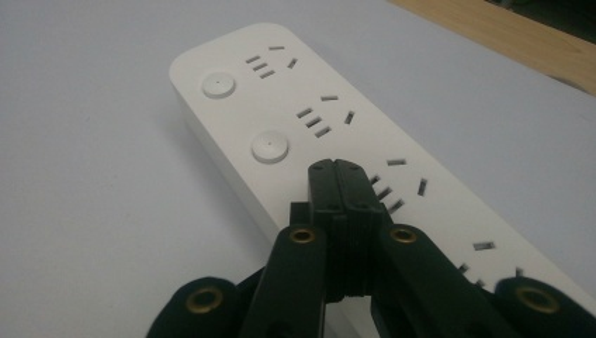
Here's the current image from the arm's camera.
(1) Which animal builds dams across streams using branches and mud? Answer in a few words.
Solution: The beaver
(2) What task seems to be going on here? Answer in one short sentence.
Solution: A gripper seems to be reaching toward a power strip, perhaps to press a button on it.
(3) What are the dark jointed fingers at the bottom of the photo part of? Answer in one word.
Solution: Gripper
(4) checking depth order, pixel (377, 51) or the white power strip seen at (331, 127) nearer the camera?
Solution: The white power strip seen at (331, 127)
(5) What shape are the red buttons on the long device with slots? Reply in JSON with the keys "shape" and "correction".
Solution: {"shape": "round", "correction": "The buttons are white, not red."}
